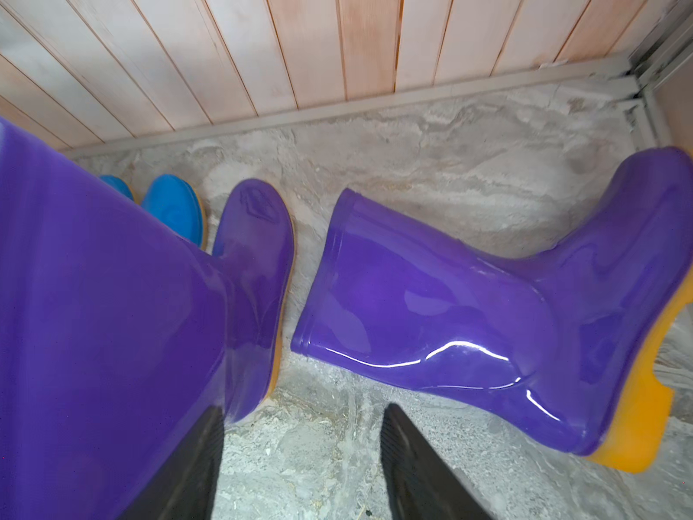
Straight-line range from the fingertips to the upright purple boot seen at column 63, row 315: 93 millimetres.
